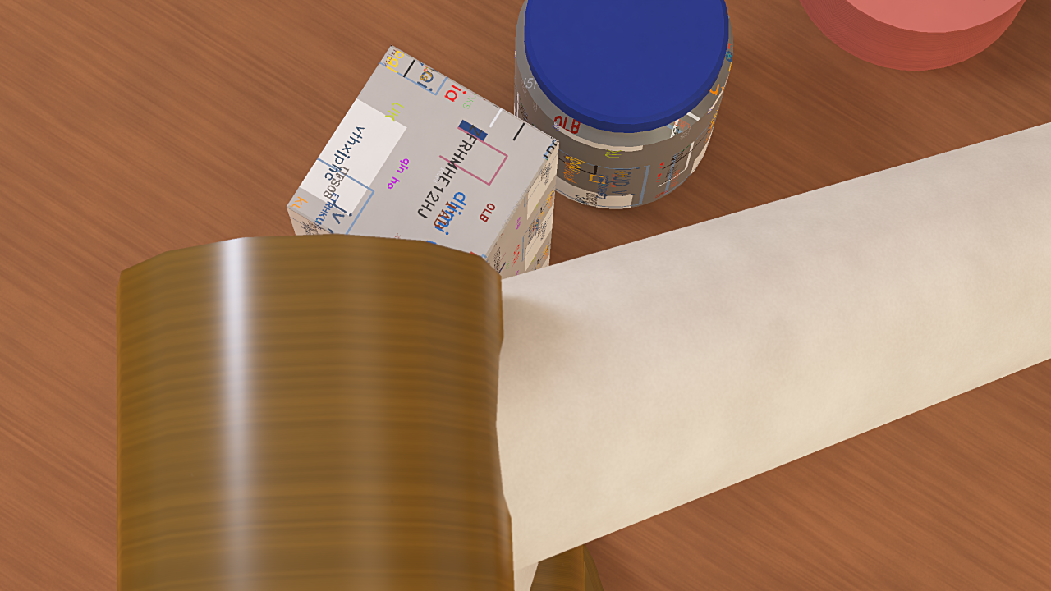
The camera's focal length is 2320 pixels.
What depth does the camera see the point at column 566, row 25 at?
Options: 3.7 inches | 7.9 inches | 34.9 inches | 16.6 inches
34.9 inches

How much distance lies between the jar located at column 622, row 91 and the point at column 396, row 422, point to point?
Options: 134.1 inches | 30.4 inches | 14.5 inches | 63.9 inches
14.5 inches

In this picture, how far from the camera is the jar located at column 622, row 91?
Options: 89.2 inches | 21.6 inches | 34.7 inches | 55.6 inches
34.7 inches

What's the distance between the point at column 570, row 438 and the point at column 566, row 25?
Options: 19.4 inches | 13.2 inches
13.2 inches

